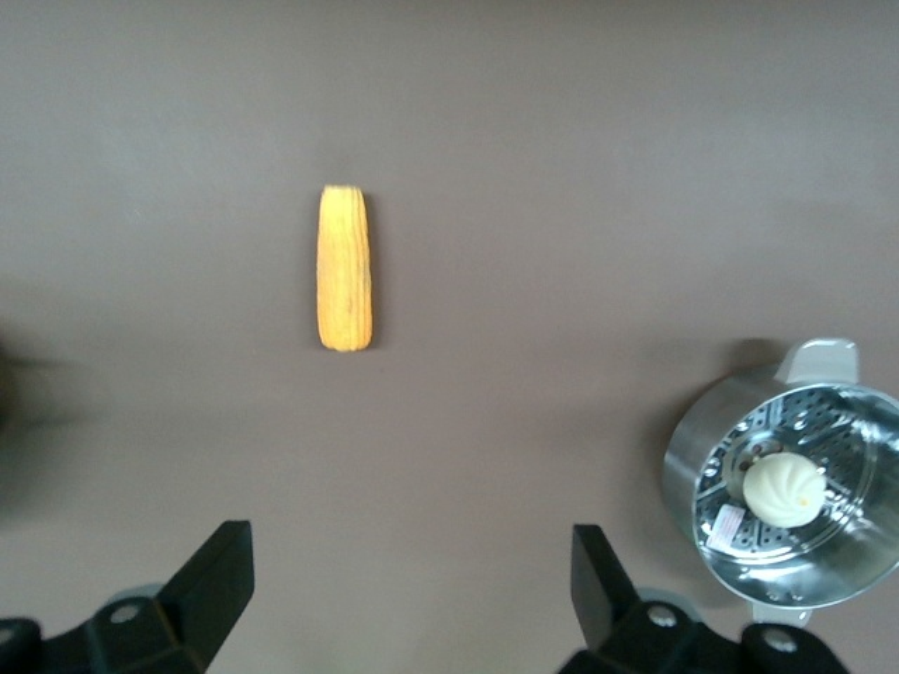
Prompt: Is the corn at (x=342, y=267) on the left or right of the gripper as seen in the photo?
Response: left

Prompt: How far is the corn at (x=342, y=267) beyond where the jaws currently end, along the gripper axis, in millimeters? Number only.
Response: 342

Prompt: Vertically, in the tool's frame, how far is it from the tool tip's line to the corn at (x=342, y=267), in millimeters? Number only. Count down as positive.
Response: -86

